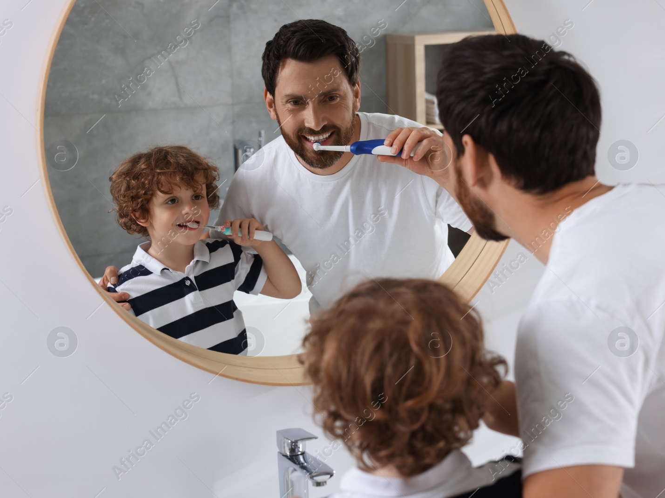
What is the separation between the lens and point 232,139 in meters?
1.56

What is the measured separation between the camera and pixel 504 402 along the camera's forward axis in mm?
649

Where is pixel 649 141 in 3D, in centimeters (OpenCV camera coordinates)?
(51, -17, 100)

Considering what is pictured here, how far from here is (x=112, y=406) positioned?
697 millimetres

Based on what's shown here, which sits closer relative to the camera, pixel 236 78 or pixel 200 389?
pixel 200 389

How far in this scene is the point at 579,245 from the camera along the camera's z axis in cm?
51

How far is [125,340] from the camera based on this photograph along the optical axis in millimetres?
691

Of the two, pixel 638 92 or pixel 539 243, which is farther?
pixel 638 92

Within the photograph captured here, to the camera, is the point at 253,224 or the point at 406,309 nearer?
the point at 406,309

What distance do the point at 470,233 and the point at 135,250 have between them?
0.53 m

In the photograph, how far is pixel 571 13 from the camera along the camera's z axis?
90 centimetres

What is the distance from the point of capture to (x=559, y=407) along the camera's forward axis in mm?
474

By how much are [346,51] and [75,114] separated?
0.67 m

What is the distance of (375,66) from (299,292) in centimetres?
74

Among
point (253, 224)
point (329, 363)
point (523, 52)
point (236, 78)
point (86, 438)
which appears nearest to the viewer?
point (329, 363)

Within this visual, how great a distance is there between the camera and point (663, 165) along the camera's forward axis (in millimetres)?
1027

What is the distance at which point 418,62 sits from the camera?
5.00 ft

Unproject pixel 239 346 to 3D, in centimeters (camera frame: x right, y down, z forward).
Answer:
(-15, 15, 99)

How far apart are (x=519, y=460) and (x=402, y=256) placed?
21.5 inches

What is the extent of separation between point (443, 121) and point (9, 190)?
16.7 inches

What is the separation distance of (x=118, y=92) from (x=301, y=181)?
0.66 meters

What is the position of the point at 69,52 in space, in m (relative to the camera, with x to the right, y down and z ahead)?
(-0.57, -0.42, 1.37)

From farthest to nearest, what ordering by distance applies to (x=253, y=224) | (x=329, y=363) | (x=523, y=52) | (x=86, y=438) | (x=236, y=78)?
(x=236, y=78) > (x=253, y=224) > (x=86, y=438) > (x=523, y=52) > (x=329, y=363)
